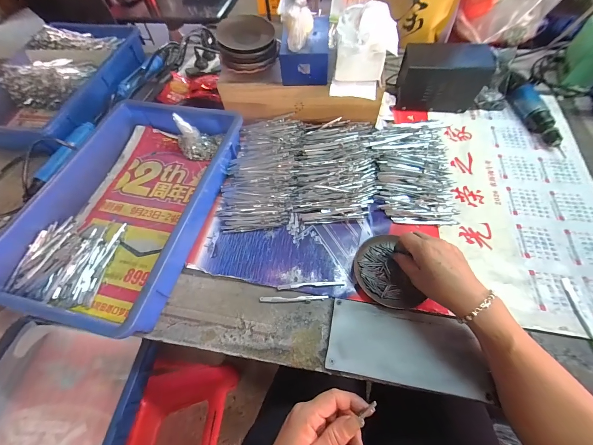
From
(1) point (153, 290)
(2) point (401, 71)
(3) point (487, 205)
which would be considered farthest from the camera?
(2) point (401, 71)

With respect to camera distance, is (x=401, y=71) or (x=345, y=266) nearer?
(x=345, y=266)

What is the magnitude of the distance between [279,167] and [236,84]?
21.2cm

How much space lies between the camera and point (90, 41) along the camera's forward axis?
2.412ft

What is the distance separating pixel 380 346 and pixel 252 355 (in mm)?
178

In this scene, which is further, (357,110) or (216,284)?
(357,110)

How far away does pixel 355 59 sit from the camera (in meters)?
0.467

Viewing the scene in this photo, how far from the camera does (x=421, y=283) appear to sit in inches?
13.54

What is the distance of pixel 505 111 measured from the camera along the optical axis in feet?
1.947

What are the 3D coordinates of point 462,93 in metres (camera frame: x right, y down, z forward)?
(0.353, -0.275, 0.556)

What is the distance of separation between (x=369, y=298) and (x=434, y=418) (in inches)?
8.44

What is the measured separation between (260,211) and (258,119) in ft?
0.803

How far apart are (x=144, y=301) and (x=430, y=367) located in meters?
0.379

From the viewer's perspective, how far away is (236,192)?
49.3 cm

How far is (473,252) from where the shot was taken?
42.8 centimetres

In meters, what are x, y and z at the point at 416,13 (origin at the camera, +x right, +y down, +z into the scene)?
(0.306, -0.534, 0.663)

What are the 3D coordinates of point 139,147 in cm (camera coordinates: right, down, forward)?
(-35.5, -16.9, 58.7)

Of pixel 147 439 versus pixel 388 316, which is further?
pixel 147 439

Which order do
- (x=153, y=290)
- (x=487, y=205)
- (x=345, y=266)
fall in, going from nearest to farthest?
1. (x=153, y=290)
2. (x=345, y=266)
3. (x=487, y=205)

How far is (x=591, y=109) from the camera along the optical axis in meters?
0.635

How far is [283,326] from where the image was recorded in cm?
38.2

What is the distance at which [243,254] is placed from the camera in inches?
17.60

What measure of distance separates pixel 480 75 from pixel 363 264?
45.4cm
